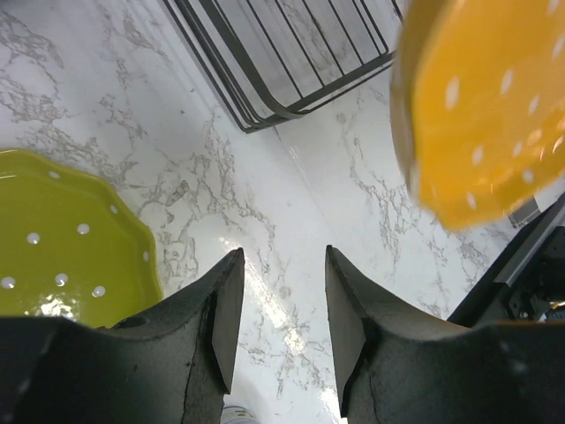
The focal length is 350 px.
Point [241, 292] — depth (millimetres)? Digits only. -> 138
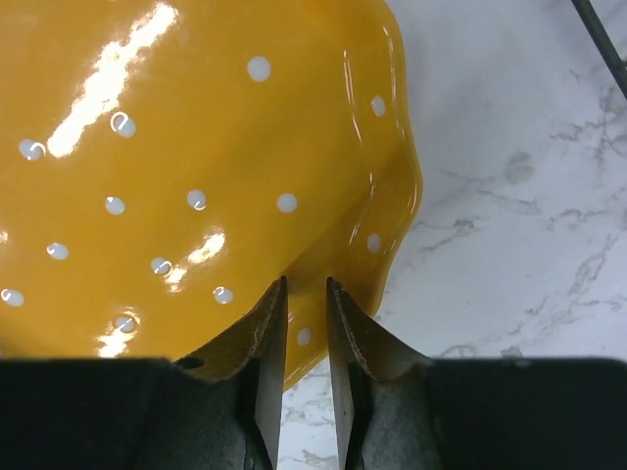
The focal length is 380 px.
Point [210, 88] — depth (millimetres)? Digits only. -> 124
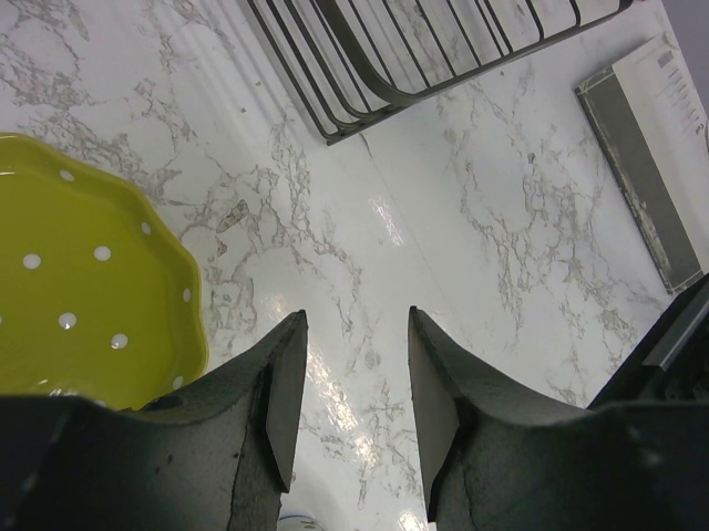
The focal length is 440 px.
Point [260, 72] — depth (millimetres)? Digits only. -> 290
